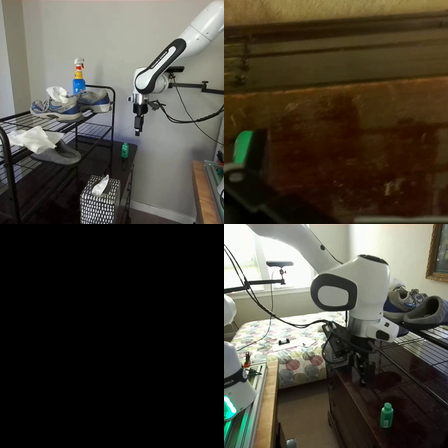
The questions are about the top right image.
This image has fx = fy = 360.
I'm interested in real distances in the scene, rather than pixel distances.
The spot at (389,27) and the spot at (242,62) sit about 0.58 meters from each other.
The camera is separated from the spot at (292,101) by 0.36 meters.
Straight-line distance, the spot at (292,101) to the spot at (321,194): 0.11 meters.
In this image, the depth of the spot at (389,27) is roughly 1.04 meters.
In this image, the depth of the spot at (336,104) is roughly 0.37 meters.
